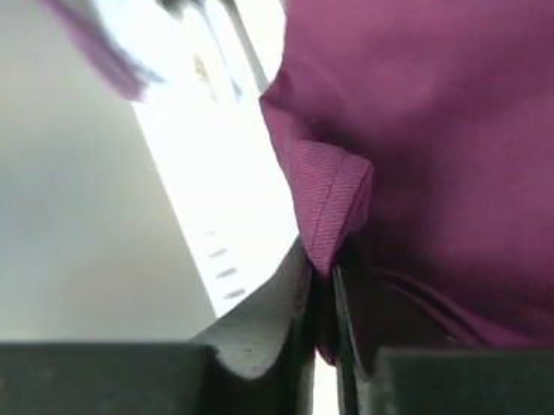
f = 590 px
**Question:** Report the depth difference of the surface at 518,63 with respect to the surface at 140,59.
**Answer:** -16.3 cm

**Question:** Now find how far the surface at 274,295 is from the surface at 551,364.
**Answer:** 7.3 cm

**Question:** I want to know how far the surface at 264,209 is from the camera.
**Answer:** 27.7 cm

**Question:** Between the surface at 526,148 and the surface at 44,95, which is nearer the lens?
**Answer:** the surface at 526,148

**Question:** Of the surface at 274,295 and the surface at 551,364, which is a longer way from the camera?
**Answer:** the surface at 274,295

